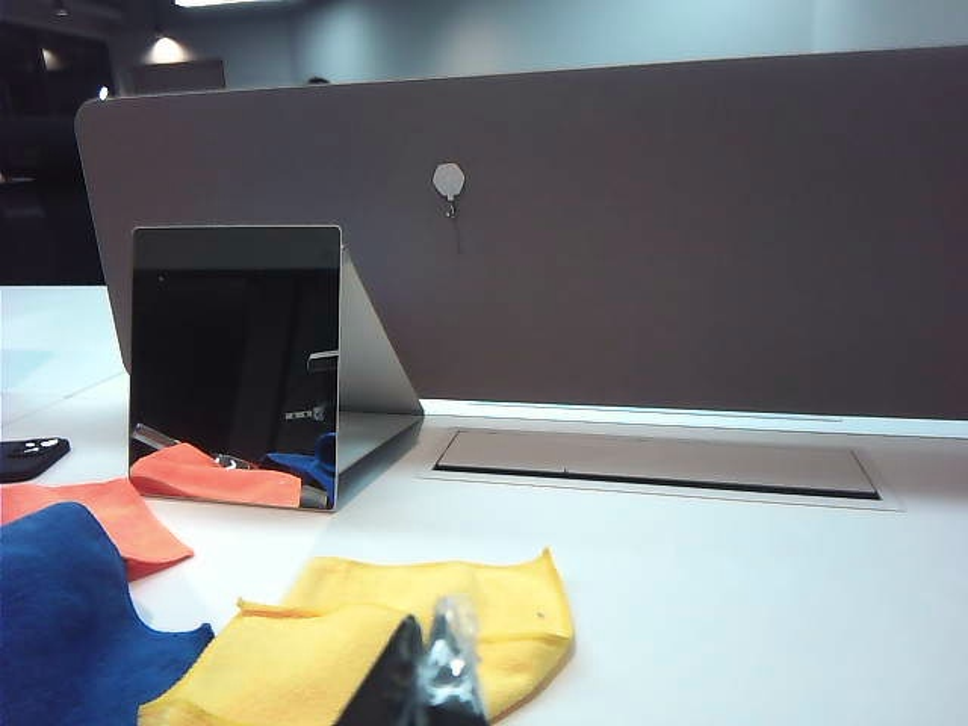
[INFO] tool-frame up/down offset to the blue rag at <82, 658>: 23.9 centimetres down
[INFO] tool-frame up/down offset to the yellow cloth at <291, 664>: 23.3 centimetres down
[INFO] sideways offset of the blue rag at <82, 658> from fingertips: 20.9 centimetres to the left
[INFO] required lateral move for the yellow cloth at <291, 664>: Left
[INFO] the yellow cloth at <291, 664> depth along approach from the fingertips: 15.4 centimetres
